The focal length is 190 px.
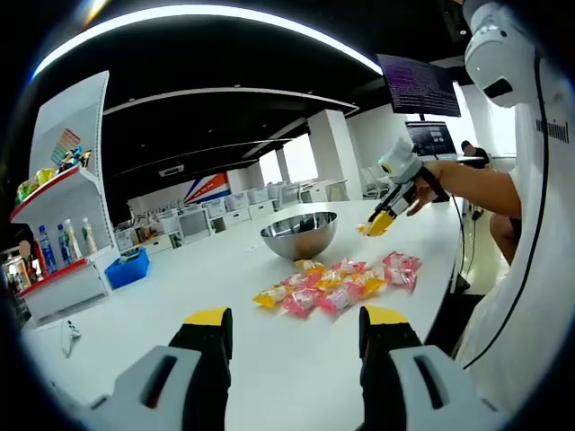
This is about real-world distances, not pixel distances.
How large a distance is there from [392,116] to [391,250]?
4929 mm

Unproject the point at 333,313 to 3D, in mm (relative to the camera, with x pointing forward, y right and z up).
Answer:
(246, 57, -138)

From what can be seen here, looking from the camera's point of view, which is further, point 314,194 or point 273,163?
point 273,163

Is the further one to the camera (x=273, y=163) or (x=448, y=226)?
(x=273, y=163)

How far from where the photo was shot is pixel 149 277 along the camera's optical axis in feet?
1.820

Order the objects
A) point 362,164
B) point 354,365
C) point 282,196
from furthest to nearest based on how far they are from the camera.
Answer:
point 362,164, point 282,196, point 354,365

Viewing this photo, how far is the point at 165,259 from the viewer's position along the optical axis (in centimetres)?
78.4

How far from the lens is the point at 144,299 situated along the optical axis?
38.3 cm

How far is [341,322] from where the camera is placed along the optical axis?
0.226m

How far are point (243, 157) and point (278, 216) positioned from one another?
5286mm

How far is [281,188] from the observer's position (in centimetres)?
297.9

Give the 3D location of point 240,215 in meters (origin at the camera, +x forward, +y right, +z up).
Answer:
(2.577, -0.758, 0.038)

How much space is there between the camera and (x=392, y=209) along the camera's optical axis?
0.318 m

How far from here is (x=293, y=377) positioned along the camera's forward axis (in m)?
0.153

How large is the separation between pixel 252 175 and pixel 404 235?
6.059 m

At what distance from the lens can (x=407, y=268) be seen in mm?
276

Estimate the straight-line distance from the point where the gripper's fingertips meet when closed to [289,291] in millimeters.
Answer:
207

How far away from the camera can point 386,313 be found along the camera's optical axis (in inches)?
3.30

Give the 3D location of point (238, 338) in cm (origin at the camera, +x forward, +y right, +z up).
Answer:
(23.1, -8.3, -17.8)

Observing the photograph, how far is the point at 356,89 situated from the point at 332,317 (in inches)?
178.13

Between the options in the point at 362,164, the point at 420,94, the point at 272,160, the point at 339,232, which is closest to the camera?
the point at 339,232

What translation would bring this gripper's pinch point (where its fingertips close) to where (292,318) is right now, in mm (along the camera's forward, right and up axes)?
(138, -1, -102)

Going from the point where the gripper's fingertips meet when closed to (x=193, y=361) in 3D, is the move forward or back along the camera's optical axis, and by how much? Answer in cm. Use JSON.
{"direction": "back", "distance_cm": 7.7}

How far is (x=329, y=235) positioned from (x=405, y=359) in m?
0.381

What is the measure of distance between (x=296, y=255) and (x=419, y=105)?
1.002m

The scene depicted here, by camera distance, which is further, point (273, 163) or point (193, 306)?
point (273, 163)

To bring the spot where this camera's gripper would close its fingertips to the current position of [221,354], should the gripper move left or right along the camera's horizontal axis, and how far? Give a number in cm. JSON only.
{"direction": "left", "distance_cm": 3.1}
